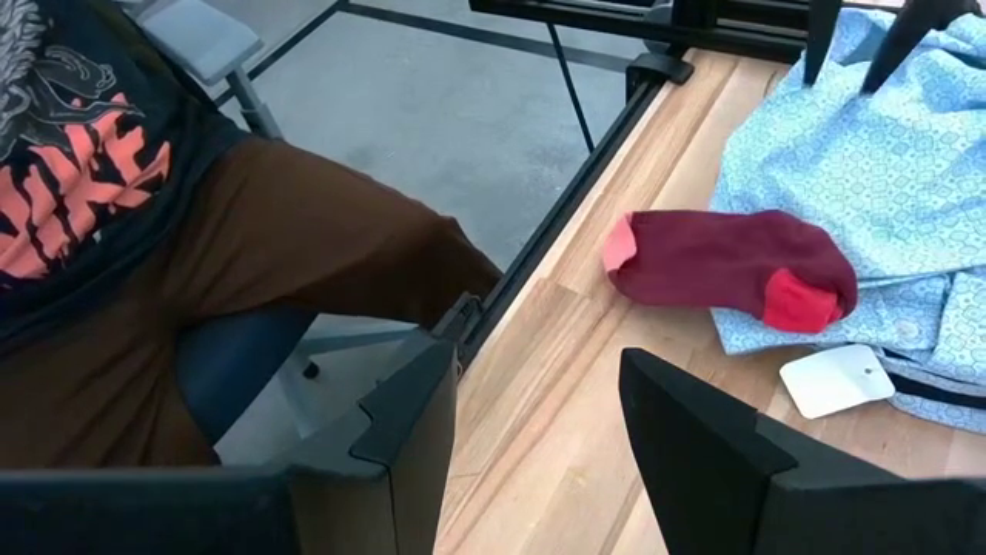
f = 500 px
If this photo were printed as a transparency, would the white tag at (837, 378) appear on the right or left when viewed face-up? Right
Assuming x increases rightward, does the patterned garment at (860, 162) have a smaller x-coordinate than the image's centre pixel? No
Swiping the white tag at (837, 378) away from the gripper: right or left, from the camera's view? Right
